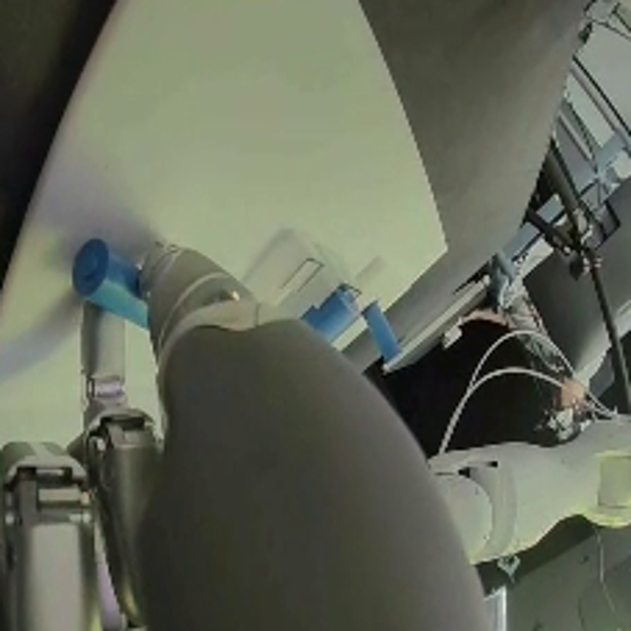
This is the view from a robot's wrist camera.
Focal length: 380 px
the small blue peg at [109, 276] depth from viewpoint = 94 mm.
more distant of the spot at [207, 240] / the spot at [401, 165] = The spot at [401, 165].
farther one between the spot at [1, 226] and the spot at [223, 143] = The spot at [223, 143].
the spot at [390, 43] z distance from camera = 127 mm.
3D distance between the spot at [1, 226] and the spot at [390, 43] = 132 mm.
